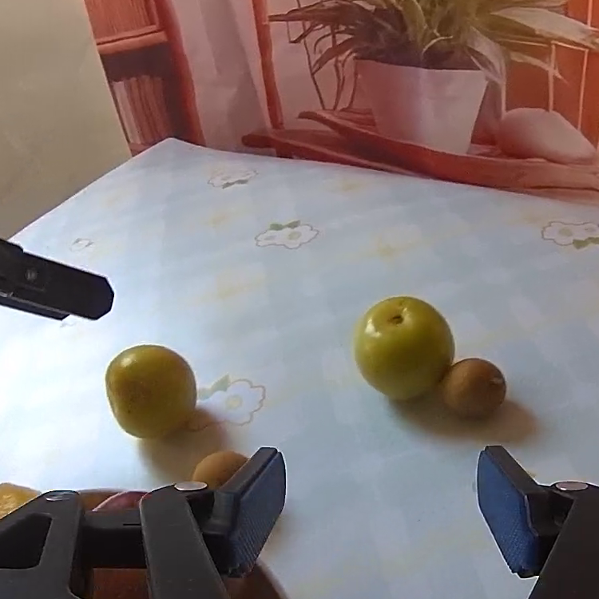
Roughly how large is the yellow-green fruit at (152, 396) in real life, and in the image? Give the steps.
True span ≈ 4.8 cm
Endpoints: (142, 344), (162, 441)
Span in the image = √((162 - 142)² + (441 - 344)²) = 99 px
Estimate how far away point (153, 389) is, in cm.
26.4
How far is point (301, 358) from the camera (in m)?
0.321
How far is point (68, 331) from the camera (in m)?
0.371
